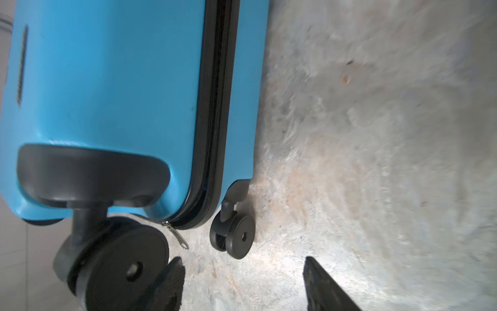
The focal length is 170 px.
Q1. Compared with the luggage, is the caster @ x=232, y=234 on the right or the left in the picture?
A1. Right.

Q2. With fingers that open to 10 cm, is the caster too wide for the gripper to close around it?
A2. No.

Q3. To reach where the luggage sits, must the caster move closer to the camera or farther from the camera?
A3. Closer.

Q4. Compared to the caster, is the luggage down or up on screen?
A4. Up.

